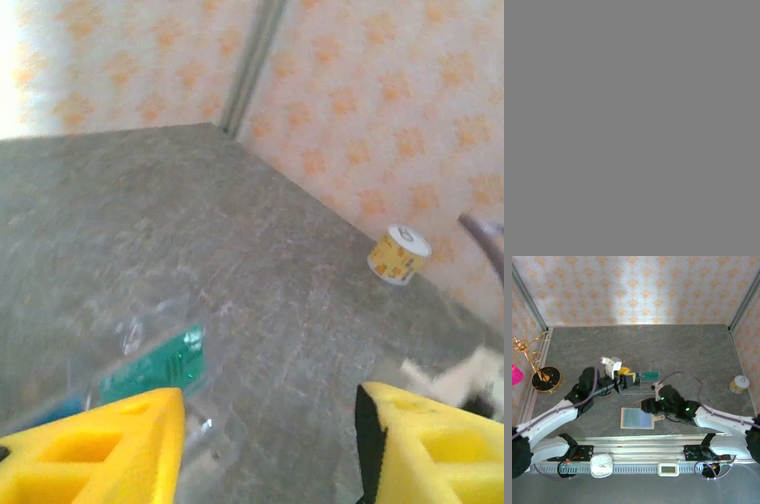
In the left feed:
<question>distance camera the teal card at pixel <153, 362>
(A) 27.1 cm
(B) 7.5 cm
(C) 17.6 cm
(D) 11.5 cm</question>
<answer>(A)</answer>
<question>left or right for the teal card at pixel <153, 362>
(A) right
(B) left</question>
<answer>(B)</answer>
